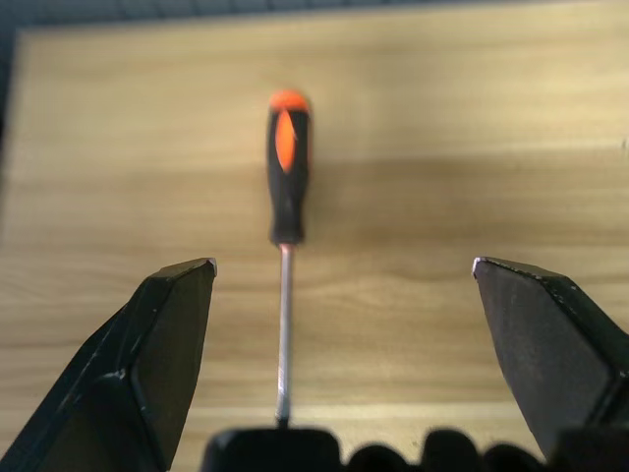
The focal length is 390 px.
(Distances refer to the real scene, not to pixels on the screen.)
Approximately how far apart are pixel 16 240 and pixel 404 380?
250 millimetres

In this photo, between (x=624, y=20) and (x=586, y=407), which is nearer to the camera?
(x=586, y=407)

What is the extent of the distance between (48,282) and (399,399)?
0.22 m

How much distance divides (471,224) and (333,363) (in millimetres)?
110

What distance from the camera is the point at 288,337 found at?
21.7 centimetres

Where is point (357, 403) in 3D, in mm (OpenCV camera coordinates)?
(24, 88, 207)

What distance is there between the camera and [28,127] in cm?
25.5

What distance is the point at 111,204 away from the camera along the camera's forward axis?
240 millimetres

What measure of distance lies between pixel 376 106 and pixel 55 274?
0.22 m

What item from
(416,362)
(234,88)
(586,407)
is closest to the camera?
(586,407)

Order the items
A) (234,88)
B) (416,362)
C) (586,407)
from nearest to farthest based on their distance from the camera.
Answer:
(586,407), (416,362), (234,88)

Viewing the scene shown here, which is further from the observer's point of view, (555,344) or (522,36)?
(522,36)

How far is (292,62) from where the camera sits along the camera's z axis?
248 millimetres

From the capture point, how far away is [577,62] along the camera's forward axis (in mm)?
233

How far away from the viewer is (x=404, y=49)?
24.4 cm

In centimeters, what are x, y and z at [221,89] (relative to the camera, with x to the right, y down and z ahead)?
(-5.8, -9.7, 24.8)

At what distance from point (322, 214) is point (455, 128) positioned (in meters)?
0.10

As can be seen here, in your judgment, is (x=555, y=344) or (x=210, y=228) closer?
(x=555, y=344)

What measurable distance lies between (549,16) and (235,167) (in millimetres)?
221

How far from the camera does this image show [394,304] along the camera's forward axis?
21.5 cm

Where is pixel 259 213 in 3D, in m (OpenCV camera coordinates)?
(-0.031, -0.015, 0.230)

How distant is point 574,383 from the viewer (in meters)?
0.07

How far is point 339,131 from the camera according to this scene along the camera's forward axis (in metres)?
0.23
